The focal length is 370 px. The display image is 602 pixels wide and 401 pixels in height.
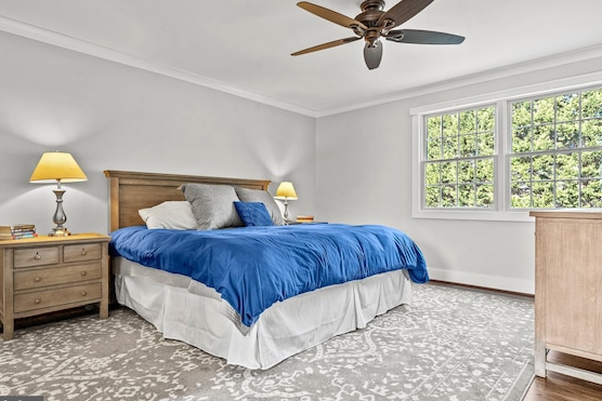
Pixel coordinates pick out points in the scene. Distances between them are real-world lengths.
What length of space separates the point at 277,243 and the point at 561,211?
1.66 m

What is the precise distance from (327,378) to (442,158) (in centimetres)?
345

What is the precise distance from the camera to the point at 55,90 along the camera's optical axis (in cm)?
338

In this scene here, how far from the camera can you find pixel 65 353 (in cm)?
248

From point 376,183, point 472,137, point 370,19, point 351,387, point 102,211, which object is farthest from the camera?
point 376,183

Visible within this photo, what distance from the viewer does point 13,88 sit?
124 inches

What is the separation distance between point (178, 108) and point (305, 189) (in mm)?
2359

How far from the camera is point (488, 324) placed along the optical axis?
116 inches

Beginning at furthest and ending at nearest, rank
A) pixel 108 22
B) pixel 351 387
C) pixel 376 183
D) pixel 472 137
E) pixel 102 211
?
pixel 376 183
pixel 472 137
pixel 102 211
pixel 108 22
pixel 351 387

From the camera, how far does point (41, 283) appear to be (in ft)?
9.49

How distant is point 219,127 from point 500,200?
348cm

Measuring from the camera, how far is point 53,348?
2568mm

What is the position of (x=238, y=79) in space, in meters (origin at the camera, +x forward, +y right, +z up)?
(4.47, -0.75, 1.48)

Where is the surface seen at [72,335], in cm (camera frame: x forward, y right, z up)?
(281, -168, -99)

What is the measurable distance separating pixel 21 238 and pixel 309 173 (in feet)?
12.6

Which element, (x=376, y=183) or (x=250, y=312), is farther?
(x=376, y=183)

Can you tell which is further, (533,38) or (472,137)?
(472,137)

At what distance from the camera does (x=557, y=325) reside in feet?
6.50

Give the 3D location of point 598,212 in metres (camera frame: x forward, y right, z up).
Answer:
(1.84, 1.53, -0.06)

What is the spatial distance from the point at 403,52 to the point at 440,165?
1692mm

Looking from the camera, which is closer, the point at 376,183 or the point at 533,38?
the point at 533,38

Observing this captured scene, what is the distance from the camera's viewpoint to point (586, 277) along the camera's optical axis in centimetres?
188

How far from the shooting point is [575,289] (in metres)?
1.92
